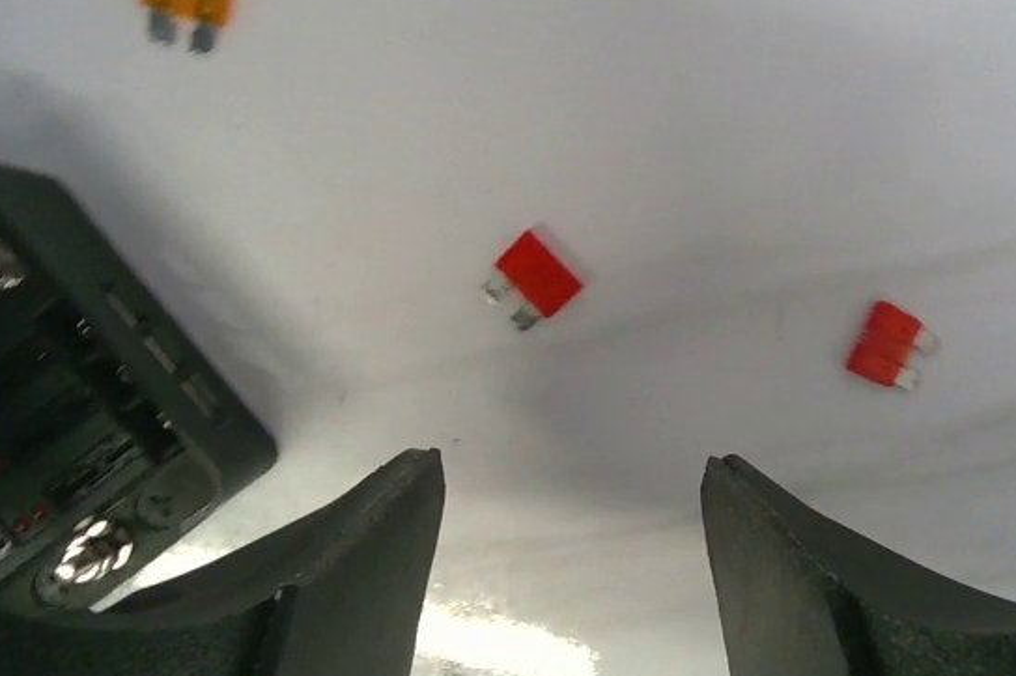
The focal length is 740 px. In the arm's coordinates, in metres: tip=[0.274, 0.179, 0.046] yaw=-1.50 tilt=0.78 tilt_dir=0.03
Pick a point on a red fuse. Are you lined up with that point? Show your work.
Red fuse: at (533, 273)
Going straight down, the gripper lands at: (558, 439)
Gap right in the picture ≈ -0.005 m
Gap up in the picture ≈ 0.040 m
Picture right, in the arm's axes = (cos(yaw), sin(yaw)) = (cos(-1.50), sin(-1.50)) = (0.071, -0.997)
Picture up, in the arm's axes = (-sin(yaw), cos(yaw)) = (0.997, 0.071)
Move = gap right × picture right + gap up × picture up = -0.005 × (0.071, -0.997) + 0.040 × (0.997, 0.071) = (0.040, 0.008) m
New position = tip + move = (0.274, 0.179) + (0.040, 0.008) = (0.314, 0.187) m
Distance to move = √(0.040² + 0.008²) = 0.041 m
Lined up (within 0.02 m)? 0.041 ≥ 0.02, so no
